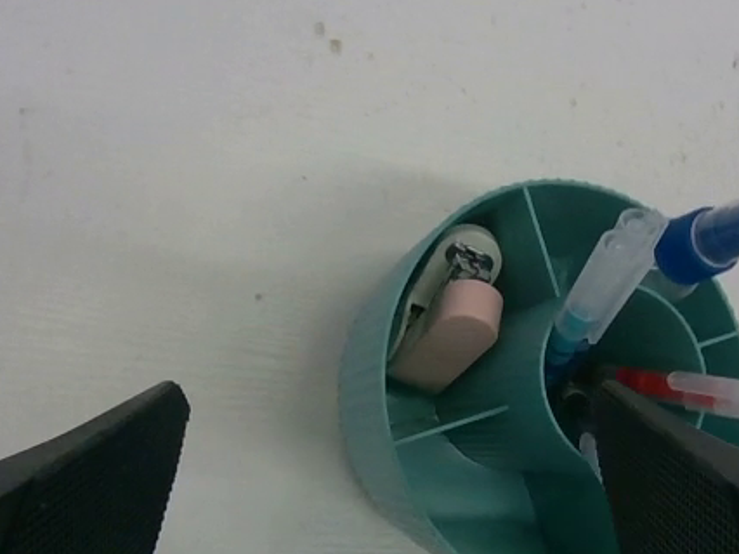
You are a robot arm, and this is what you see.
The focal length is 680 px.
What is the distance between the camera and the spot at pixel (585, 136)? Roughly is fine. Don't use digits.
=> Thirty-seven centimetres.
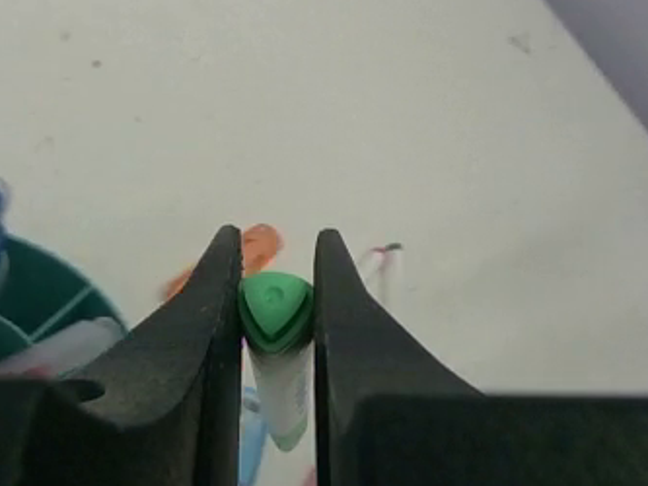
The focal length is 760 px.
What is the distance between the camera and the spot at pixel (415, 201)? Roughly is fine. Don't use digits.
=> Fifty-five centimetres.
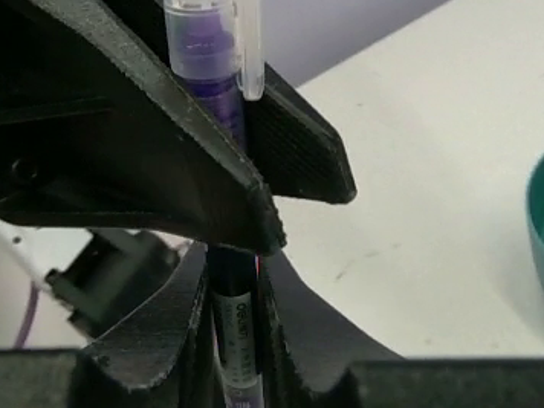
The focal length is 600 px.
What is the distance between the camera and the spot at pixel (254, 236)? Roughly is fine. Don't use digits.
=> Nine centimetres.
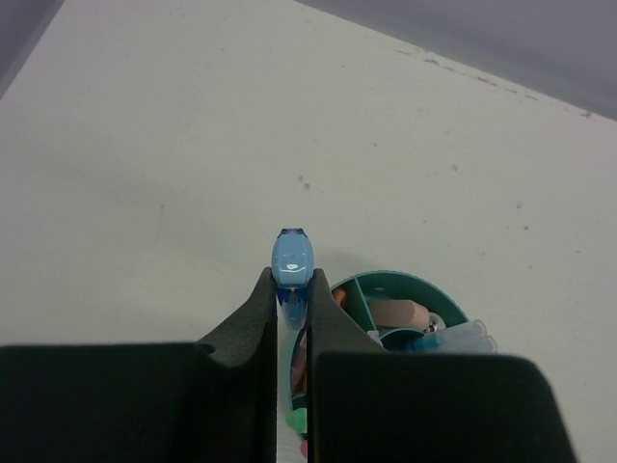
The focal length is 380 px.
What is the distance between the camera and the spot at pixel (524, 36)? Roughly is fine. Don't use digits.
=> Forty-eight centimetres.
